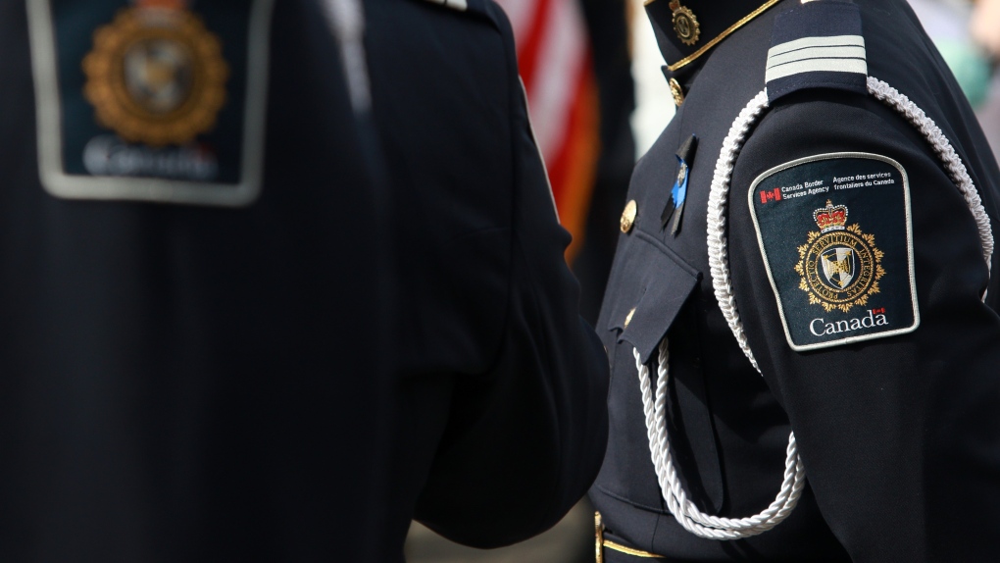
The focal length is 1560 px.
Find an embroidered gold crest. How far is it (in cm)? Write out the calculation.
Position in the image: (839, 262)
Opposite edges: (828, 200), (847, 311)
Size in pixels = √((847 − 828)² + (311 − 200)²) = 113 px
Physical size ≈ 6.3 cm
Distance = focal length × physical size / size in pixels = 1560 × 6.3 / 113 = 87.0 cm
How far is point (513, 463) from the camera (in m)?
0.816
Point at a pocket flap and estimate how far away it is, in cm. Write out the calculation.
Position in the image: (649, 293)
Opposite edges: (642, 360), (660, 245)
Size in pixels = √((660 − 642)² + (360 − 245)²) = 116 px
Physical size ≈ 7.5 cm
Distance = focal length × physical size / size in pixels = 1560 × 7.5 / 116 = 100.9 cm
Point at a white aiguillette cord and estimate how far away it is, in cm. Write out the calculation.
Position in the image: (733, 321)
Opposite edges: (673, 513), (885, 85)
Size in pixels = √((885 − 673)² + (513 − 85)²) = 478 px
Physical size ≈ 28.6 cm
Distance = focal length × physical size / size in pixels = 1560 × 28.6 / 478 = 93.3 cm
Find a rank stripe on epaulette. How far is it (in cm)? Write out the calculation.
Position in the image: (817, 56)
Opposite edges: (767, 62), (864, 51)
Size in pixels = √((864 − 767)² + (62 − 51)²) = 98 px
Physical size ≈ 5.7 cm
Distance = focal length × physical size / size in pixels = 1560 × 5.7 / 98 = 90.7 cm
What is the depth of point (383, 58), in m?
0.741
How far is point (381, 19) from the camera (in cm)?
74.9
